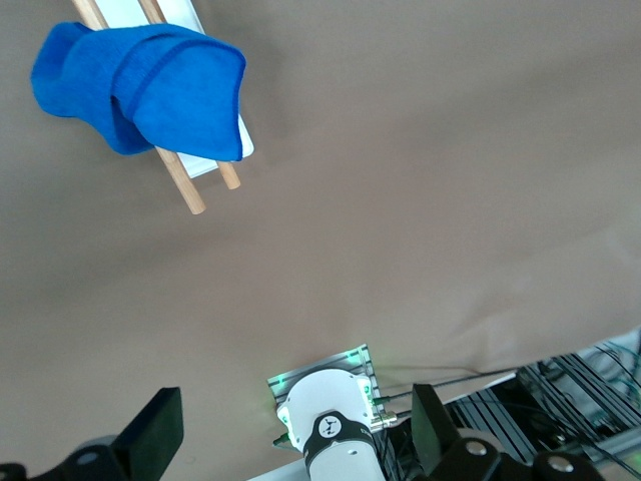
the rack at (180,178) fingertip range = 277 millimetres
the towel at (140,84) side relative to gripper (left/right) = left
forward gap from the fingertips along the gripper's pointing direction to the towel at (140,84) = 164 millimetres
